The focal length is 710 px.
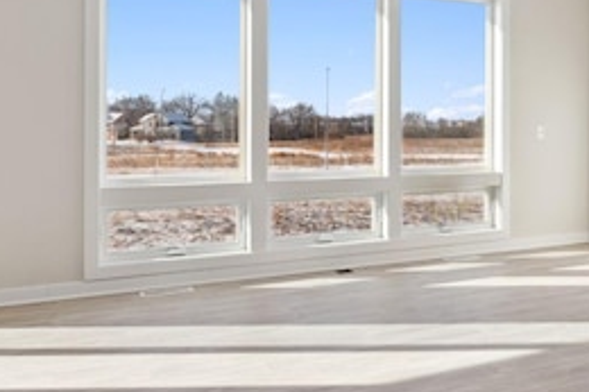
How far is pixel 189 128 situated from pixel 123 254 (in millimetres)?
1014

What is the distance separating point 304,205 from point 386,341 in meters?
2.13

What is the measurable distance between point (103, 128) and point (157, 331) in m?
1.71

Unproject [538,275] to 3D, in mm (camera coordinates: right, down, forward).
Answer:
(1880, 624, 5294)

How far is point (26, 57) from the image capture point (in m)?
5.11

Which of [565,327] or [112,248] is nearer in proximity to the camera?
[565,327]

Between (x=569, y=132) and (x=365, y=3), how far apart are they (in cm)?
237

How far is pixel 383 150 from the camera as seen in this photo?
238 inches

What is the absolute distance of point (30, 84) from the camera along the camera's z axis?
5132mm

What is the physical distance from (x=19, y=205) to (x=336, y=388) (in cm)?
283

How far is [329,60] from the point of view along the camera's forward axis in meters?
5.89

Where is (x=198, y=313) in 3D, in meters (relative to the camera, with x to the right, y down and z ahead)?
(-0.55, 0.71, 4.72)

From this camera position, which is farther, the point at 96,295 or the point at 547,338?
the point at 96,295

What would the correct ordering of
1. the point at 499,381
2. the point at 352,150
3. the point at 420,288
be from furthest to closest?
the point at 352,150 → the point at 420,288 → the point at 499,381

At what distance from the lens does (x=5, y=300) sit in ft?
17.1

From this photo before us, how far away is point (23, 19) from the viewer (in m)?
5.08

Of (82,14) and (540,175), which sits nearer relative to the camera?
(82,14)

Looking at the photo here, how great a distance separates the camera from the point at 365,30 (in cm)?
597

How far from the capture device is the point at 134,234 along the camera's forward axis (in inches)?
219

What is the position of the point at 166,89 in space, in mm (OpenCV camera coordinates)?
(-906, -808, 5562)

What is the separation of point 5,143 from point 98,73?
2.37 feet

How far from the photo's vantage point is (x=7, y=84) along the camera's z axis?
5.09 m

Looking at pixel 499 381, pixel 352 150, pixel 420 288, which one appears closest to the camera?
pixel 499 381
